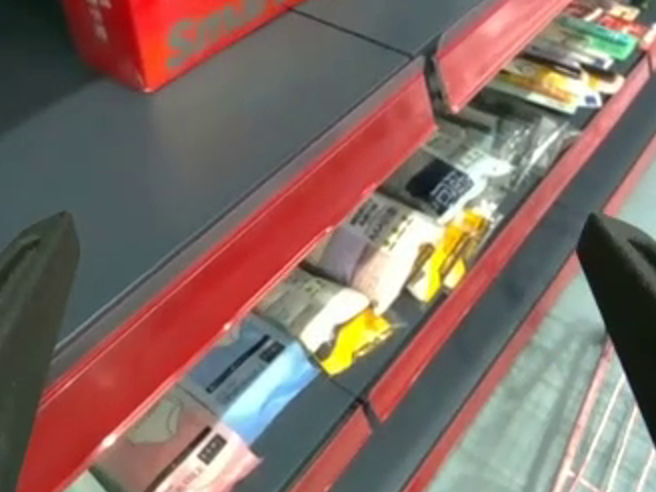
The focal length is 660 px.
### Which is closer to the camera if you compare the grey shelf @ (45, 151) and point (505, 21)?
the grey shelf @ (45, 151)

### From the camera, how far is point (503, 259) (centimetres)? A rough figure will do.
88 cm

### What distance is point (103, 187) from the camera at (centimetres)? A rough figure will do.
31 cm

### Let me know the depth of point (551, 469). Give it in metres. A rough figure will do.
1.17 m

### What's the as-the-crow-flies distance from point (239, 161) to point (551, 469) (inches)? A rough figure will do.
41 in

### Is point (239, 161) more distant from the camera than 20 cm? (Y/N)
Y

